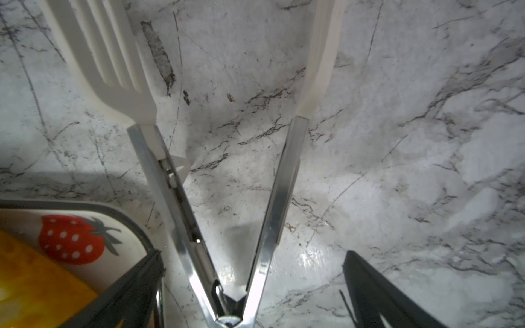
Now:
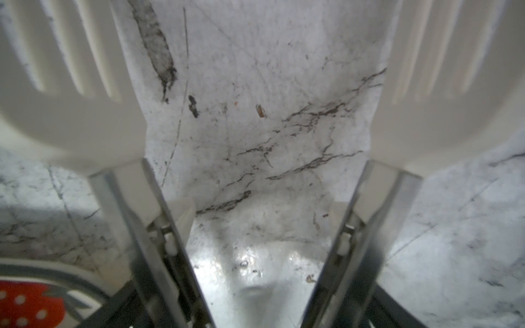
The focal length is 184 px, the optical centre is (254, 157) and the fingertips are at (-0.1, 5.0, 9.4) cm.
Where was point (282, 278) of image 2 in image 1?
[255, 219]
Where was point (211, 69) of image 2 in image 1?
[196, 72]
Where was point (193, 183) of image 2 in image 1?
[188, 150]
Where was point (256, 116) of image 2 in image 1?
[228, 101]
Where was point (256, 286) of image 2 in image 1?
[236, 226]
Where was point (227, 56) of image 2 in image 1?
[206, 63]
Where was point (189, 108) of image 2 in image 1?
[184, 99]
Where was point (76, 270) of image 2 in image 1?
[114, 206]
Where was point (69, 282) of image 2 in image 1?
[110, 213]
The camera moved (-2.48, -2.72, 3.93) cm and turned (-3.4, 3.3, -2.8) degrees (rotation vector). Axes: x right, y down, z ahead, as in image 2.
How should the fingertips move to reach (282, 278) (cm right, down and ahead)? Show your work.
Match in image 1: (255, 219)
Lens distortion: small
With the camera's turn undone = (255, 219) rotated by (3.4, -3.3, 2.8) degrees = (242, 207)
Shift in y = 207 - 278 = -71 px
Pixels from centre = 207 - 157 = 50 px
Depth = (focal length * move down - pixels from centre * move ahead) / shift = (184 * (-2.72) - 50 * 3.93) / (-71) = (-500.48 - 196.5) / (-71) = -696.98 / (-71) = 9.8 cm
Right of the camera ~ 1.5 cm
Down from the camera ~ 6.1 cm
From the fingertips = (right, down, depth) - fingertips = (1.5, 6.1, 9.8) - (-0.1, 5.0, 9.4) = (1.6, 1.1, 0.4) cm
If I closed now, would that point be between the fingertips? maybe
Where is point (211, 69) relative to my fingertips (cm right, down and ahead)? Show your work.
Match in image 1: (196, 72)
Lens distortion: small
With the camera's turn undone = (196, 72) rotated by (3.4, -3.3, 2.8) degrees = (187, 53)
Shift in x = 187 - 211 = -24 px
Pixels from centre = 187 - 254 = -67 px
Depth = (focal length * move right - pixels from centre * move ahead) / shift = (184 * (-2.48) - (-67) * 3.93) / (-24) = (-456.32 - (-263.31)) / (-24) = -193.01 / (-24) = 8.0 cm
Right of the camera ~ -1.9 cm
Down from the camera ~ -3.6 cm
From the fingertips = (right, down, depth) - fingertips = (-1.9, -3.6, 8.0) - (-0.1, 5.0, 9.4) = (-1.8, -8.6, -1.4) cm
If I closed now, would that point be between the fingertips? no
